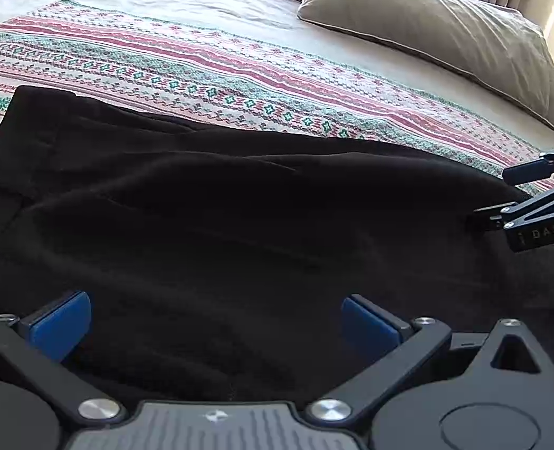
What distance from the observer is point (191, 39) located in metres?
0.427

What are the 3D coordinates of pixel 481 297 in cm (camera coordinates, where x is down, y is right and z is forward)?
(4.8, 13.5, 22.9)

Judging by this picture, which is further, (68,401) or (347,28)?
(347,28)

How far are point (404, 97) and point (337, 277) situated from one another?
0.358 metres

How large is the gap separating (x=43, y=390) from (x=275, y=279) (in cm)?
13.6

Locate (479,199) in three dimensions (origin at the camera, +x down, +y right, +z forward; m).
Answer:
(-0.019, 0.171, 0.298)

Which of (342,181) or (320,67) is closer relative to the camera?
(342,181)

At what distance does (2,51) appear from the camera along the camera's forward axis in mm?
292

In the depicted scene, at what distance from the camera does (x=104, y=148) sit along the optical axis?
20.8cm

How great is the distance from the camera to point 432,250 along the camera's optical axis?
0.244 m

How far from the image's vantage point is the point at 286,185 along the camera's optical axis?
22.5 centimetres

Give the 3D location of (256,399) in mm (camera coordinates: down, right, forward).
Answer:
(67, -6, 141)

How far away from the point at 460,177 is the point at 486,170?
0.111 meters

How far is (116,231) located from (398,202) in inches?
7.19

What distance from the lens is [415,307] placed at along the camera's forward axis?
205 mm

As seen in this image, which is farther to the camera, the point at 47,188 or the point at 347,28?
the point at 347,28

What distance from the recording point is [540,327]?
22.5cm

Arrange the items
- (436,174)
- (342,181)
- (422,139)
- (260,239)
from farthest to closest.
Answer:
(422,139), (436,174), (342,181), (260,239)

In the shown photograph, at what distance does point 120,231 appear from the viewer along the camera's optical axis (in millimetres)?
175

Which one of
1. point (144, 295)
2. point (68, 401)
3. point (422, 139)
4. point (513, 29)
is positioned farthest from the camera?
point (513, 29)

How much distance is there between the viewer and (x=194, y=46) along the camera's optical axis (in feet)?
1.337

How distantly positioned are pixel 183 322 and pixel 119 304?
0.027 meters

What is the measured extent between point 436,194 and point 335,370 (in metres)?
0.171
